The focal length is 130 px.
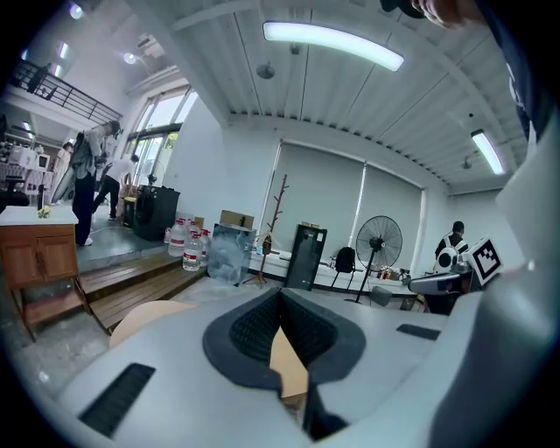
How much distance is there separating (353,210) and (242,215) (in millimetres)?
2104

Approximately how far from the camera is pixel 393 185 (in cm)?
232.8

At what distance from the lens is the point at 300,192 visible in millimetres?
2433

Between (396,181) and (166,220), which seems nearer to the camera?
(166,220)

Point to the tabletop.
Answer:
(146, 314)

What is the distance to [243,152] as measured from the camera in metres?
2.292

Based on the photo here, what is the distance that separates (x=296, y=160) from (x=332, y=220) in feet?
4.490

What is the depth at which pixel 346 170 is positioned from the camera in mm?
2385

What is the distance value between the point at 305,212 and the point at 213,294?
198.2cm

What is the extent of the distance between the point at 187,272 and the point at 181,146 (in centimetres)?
271.6

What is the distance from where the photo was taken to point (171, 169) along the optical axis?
2363 millimetres

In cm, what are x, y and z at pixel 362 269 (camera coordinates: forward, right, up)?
(241.8, 174.9, -97.4)

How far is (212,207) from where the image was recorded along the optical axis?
2.327 meters

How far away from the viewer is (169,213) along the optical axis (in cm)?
189.7

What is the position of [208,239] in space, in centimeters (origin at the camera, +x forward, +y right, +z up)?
(191.9, -109.3, -24.9)

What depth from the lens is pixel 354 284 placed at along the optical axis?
7.123ft

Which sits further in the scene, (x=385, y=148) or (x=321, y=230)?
(x=385, y=148)

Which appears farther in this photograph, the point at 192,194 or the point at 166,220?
the point at 192,194
